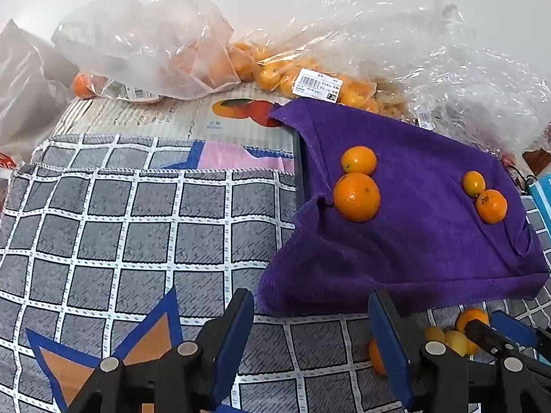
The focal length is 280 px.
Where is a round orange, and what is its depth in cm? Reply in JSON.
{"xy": [356, 195], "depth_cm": 21.8}
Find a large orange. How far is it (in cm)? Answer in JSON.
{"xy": [359, 159], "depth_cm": 25.1}
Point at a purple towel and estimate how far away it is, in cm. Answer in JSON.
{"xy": [426, 246], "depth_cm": 25.2}
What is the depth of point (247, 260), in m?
0.189
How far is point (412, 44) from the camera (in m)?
0.300
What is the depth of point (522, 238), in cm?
29.3
